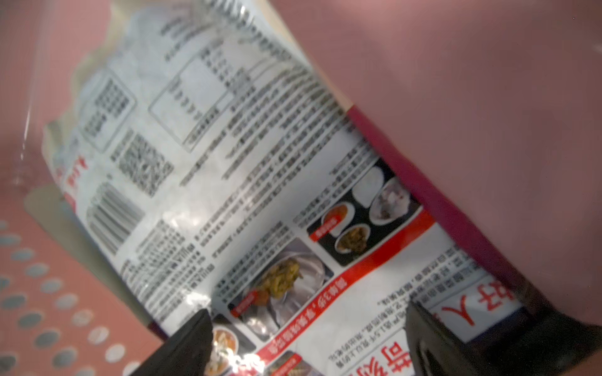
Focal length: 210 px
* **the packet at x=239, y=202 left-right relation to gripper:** left
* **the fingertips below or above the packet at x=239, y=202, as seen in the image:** below
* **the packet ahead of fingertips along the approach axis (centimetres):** 1.0
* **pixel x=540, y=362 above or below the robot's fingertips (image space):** below
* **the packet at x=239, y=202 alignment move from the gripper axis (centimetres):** left: 2.6, up: 4.8
